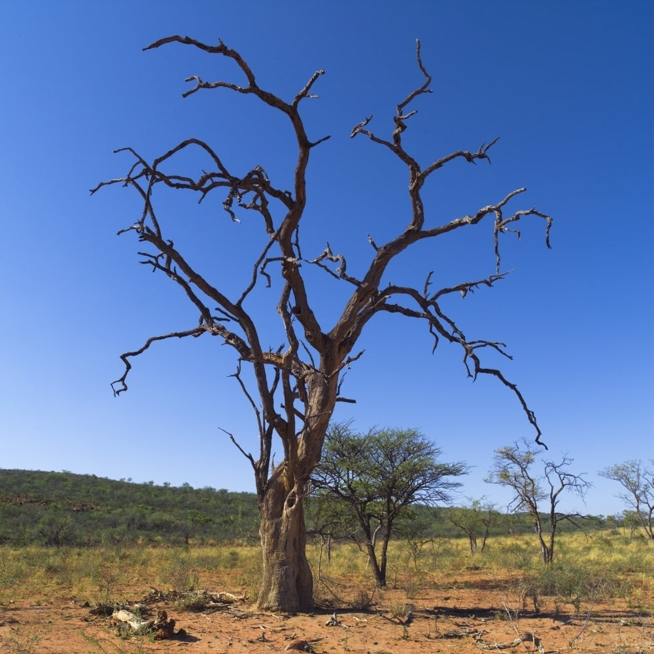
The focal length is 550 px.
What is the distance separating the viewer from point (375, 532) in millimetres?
15453

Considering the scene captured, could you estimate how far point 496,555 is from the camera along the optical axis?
67.3 ft

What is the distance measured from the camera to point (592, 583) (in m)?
11.7

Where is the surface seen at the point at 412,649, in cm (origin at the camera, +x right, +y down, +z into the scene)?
(100, 377, 646)

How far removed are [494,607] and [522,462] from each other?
10.4 m

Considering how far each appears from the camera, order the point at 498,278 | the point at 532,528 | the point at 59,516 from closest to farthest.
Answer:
the point at 498,278 < the point at 59,516 < the point at 532,528

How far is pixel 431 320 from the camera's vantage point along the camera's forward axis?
948 cm

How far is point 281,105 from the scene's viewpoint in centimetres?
776

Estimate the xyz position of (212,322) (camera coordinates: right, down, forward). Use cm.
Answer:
(-191, -7, 923)

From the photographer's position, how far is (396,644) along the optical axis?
668cm

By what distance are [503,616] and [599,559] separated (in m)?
13.5

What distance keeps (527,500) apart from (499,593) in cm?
737

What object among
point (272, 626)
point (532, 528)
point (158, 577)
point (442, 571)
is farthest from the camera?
point (532, 528)

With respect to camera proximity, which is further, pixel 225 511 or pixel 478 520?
pixel 225 511

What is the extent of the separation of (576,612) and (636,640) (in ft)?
8.63

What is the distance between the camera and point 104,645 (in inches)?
248

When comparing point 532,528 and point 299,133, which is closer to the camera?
point 299,133

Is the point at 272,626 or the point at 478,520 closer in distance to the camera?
the point at 272,626

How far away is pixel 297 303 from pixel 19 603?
22.9 ft

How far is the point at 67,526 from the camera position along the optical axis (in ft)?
72.8

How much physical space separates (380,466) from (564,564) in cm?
506

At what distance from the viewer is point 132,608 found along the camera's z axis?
8.09 metres

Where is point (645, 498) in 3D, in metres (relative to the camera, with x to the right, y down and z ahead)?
(16.89, 9.09, 29.27)
